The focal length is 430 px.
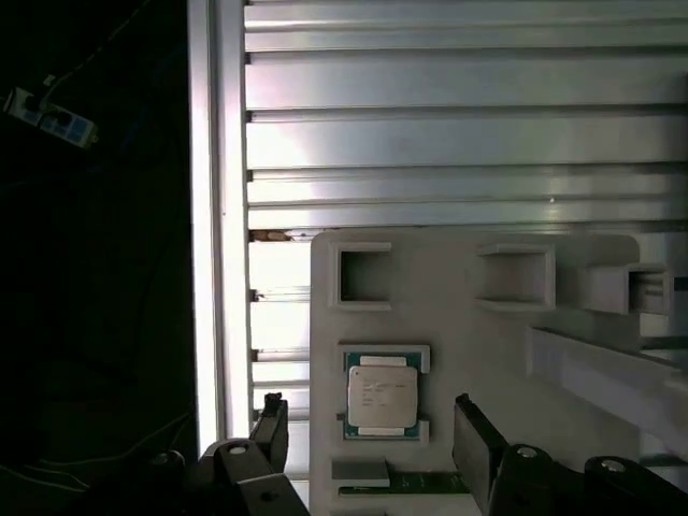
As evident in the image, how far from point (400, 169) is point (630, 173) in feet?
0.514

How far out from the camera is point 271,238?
286 mm

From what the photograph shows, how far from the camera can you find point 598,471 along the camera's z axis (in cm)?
9.9

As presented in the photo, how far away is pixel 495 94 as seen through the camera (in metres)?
0.285

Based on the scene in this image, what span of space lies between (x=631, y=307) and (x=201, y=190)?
285 mm

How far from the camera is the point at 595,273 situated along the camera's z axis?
265 mm

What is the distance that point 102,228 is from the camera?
3.569 feet

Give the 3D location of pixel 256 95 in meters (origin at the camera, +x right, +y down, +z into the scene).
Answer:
(-0.057, -0.115, 0.285)

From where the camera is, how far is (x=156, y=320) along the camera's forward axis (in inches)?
43.01

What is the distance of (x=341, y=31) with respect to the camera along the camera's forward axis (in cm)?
28.5

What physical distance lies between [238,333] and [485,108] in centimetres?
22.4

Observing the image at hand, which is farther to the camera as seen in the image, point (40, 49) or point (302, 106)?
point (40, 49)

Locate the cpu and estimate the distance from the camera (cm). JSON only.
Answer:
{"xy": [382, 399], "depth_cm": 26.2}

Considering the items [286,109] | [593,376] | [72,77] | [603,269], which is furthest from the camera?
[72,77]

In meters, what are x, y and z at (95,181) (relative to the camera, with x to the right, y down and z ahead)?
(-0.635, -0.219, 1.087)

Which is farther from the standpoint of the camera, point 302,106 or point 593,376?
point 302,106

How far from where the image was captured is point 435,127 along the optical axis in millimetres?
284

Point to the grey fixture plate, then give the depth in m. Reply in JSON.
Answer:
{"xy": [452, 324], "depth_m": 0.277}

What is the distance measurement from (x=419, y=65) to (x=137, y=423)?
1138 mm
